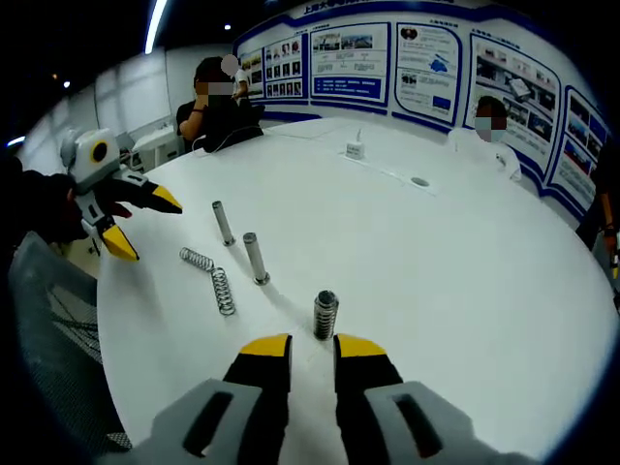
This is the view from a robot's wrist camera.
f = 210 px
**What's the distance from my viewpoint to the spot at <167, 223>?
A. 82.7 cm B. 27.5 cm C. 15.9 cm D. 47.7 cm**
B

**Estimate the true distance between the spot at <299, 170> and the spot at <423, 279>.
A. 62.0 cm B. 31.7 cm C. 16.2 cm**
B

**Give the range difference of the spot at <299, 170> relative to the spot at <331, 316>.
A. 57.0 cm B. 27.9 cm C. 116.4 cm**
B

